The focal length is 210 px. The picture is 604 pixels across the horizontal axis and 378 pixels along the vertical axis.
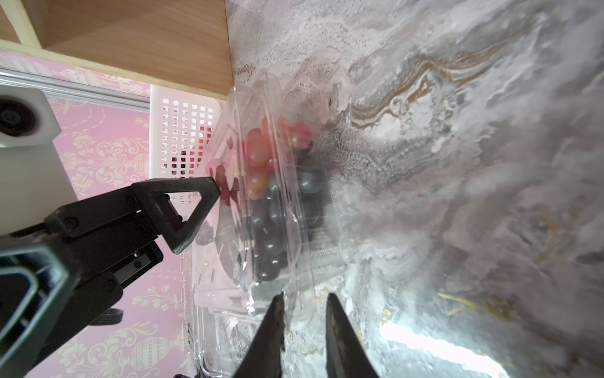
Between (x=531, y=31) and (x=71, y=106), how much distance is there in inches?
38.92

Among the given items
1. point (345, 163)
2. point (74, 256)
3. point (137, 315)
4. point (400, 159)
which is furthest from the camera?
point (137, 315)

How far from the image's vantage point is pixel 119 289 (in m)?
0.147

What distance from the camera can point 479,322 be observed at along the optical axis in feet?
0.290

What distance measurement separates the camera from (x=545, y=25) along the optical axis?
74 millimetres

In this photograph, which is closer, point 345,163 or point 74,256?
point 74,256

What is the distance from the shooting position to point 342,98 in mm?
151

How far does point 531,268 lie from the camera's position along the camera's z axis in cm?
7.6

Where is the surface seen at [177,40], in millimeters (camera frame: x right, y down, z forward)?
(-182, -196, 308)

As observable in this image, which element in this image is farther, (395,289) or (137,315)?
(137,315)

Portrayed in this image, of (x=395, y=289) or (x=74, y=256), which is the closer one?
(x=74, y=256)

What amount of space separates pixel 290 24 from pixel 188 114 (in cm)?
22.8

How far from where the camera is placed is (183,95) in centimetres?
33.5

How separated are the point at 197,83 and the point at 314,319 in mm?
320

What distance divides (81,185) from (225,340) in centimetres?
63.5

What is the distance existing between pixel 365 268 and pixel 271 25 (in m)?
0.253

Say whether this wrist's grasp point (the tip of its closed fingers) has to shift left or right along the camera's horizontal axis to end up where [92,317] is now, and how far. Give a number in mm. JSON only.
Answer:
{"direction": "left", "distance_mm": 129}

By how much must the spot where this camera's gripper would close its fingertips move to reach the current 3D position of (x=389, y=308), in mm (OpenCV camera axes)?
(49, 15, 26)

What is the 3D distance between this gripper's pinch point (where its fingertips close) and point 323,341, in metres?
0.096

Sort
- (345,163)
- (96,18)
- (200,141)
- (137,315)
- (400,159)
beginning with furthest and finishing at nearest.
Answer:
(137,315) > (200,141) > (96,18) > (345,163) > (400,159)

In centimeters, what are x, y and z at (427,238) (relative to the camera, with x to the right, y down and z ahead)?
(6.2, 2.4, 10.5)

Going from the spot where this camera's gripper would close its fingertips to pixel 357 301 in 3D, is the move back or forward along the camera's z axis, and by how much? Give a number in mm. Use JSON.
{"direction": "forward", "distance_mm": 45}

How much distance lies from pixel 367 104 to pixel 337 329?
0.380ft

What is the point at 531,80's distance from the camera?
7.6 centimetres

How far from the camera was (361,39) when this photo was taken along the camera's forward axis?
13.8cm

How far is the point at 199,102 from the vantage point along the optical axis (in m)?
0.357

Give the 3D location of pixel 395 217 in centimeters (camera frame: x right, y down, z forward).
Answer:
(5.2, 1.6, 11.8)
